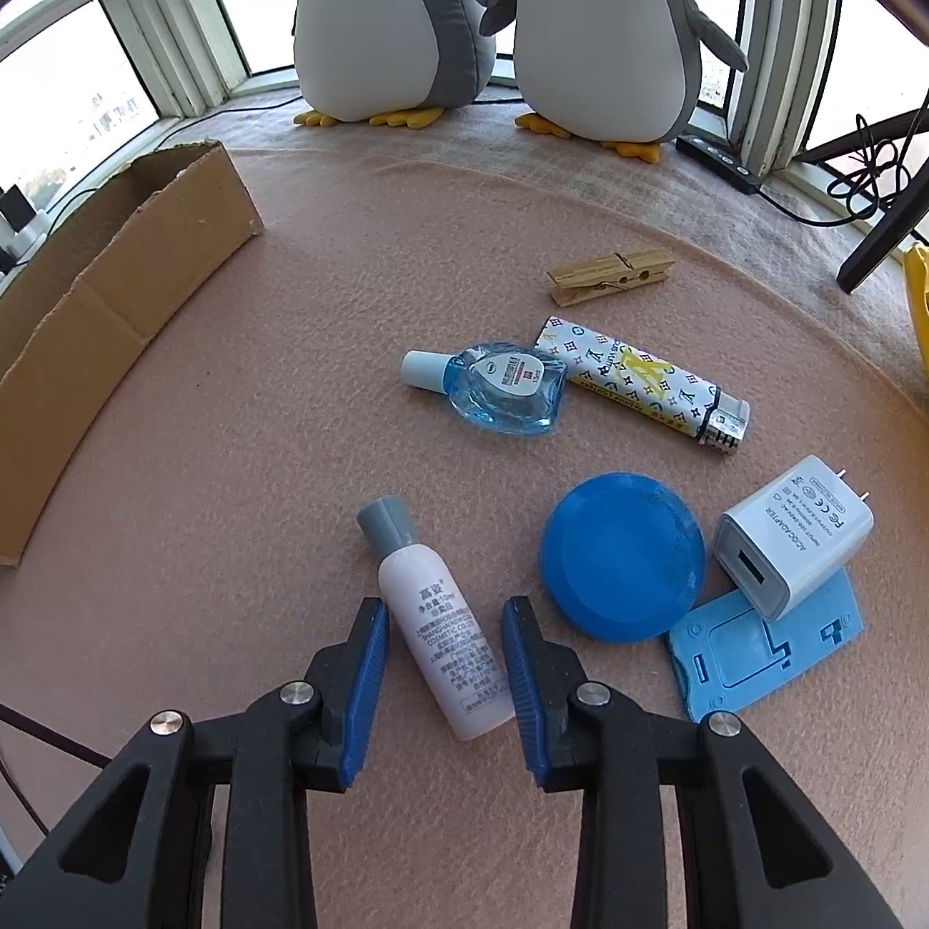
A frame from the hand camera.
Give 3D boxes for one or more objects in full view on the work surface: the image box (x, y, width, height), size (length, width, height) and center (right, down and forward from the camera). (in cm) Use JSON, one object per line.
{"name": "white bottle with gray cap", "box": [357, 496, 158, 245], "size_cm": [7.1, 1.9, 2.0], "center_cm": [-0.8, 4.1, 11.7]}
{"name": "small blue transparent bottle", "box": [401, 342, 166, 94], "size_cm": [5.5, 2.6, 1.9], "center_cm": [0.4, -2.5, 14.6]}

